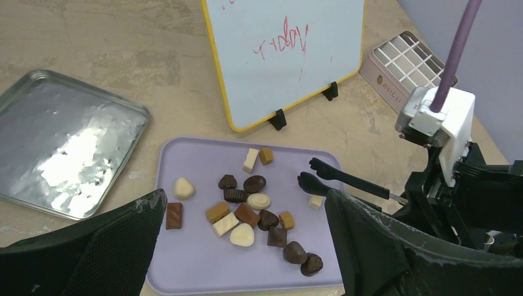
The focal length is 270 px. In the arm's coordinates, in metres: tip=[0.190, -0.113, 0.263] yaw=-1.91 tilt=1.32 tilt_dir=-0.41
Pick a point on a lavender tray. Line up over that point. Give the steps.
Lavender tray: pixel (191, 265)
Spot straight below the gripper: (209, 250)
Error right in the image ≈ -0.021 m
Error up in the image ≈ -0.020 m
Image right, in the arm's axes = (cos(yaw), sin(yaw)) = (cos(-1.91), sin(-1.91)) = (-0.333, -0.943)
Image up, in the arm's axes = (-sin(yaw), cos(yaw)) = (0.943, -0.333)
Move = error right × image right + error up × image up = -0.021 × (-0.333, -0.943) + (-0.020) × (0.943, -0.333) = (-0.012, 0.026) m
Target = tip + move = (0.190, -0.113) + (-0.012, 0.026) = (0.178, -0.087) m
Distance to move = √((-0.012)² + 0.026²) = 0.029 m
Lined up to begin with (within 0.02 m)? 0.029 ≥ 0.02, so no
